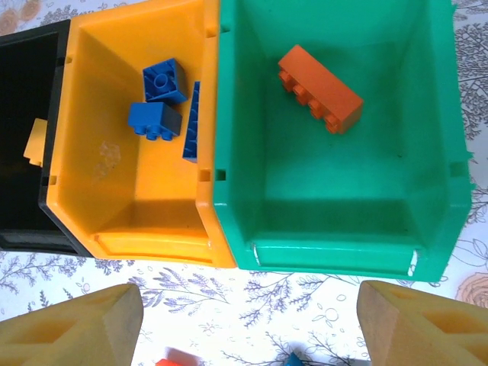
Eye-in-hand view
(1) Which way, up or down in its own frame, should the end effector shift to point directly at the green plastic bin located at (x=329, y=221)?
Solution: down
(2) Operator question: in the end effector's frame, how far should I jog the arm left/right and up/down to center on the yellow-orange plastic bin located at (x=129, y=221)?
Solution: 10.2 cm left, 6.9 cm down
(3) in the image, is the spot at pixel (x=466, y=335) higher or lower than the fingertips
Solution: lower
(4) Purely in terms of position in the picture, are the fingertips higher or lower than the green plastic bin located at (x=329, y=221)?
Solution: lower
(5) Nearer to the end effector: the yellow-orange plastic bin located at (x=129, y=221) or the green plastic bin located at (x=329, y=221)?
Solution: the green plastic bin
